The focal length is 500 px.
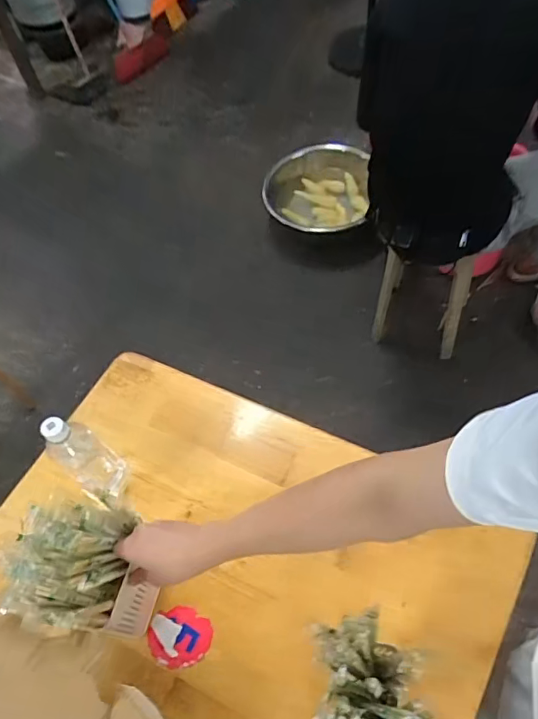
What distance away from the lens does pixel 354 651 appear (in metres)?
0.428

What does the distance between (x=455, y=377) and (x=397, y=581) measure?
3.759ft

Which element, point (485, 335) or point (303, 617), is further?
point (485, 335)

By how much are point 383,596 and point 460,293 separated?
1.137 m

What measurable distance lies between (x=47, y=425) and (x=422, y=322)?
1.315 metres

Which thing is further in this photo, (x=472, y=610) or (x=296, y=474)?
(x=296, y=474)

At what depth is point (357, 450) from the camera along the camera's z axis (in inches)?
30.23

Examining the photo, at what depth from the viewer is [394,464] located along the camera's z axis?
1.309 feet

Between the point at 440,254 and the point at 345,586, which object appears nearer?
the point at 345,586

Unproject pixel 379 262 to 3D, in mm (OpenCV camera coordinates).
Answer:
(378, -300, 1768)

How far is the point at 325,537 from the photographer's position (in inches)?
17.14

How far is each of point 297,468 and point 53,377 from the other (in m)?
1.487

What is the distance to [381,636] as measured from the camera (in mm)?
615

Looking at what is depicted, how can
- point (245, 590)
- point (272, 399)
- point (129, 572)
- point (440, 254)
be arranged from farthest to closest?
point (272, 399)
point (440, 254)
point (245, 590)
point (129, 572)

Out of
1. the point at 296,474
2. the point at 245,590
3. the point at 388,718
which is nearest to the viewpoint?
the point at 388,718

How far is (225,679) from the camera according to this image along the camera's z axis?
59.4 centimetres

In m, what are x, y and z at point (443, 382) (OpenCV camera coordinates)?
(0.589, 0.092, 1.663)

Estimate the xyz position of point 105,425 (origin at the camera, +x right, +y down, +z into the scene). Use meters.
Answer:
(-0.277, 0.122, 0.856)

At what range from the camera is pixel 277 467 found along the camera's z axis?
0.780 meters

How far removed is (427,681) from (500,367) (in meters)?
1.295

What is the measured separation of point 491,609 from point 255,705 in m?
0.340

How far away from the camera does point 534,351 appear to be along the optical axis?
164.4 cm

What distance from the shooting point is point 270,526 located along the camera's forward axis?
0.459 meters
